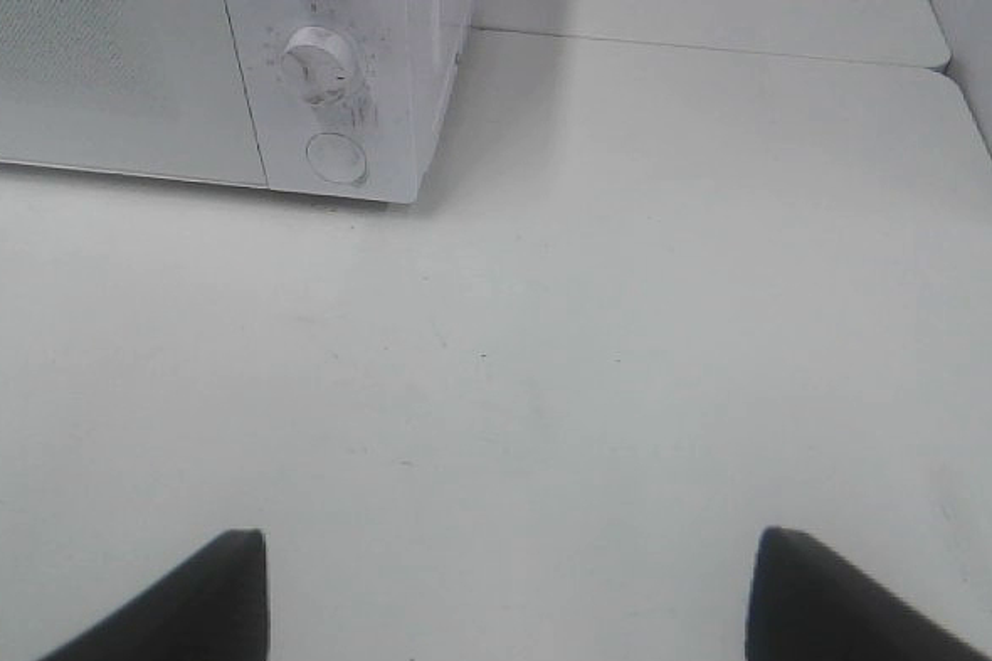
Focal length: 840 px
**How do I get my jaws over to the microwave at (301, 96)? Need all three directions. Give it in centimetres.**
left 10.4; up 4.9; forward 37.2

